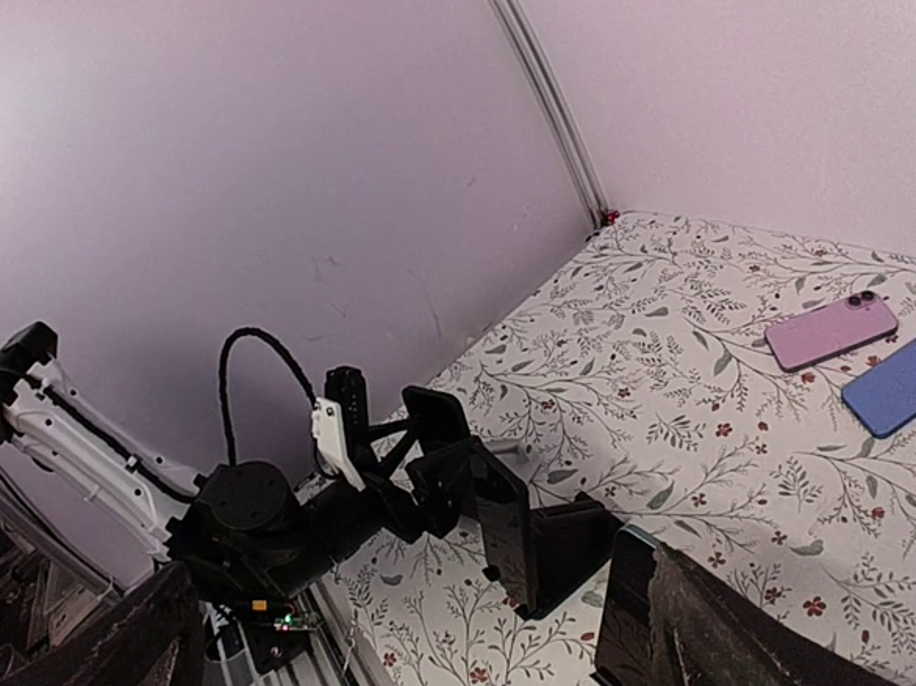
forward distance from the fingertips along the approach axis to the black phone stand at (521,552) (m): 0.187
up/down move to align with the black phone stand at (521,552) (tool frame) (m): down 0.213
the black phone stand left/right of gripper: right
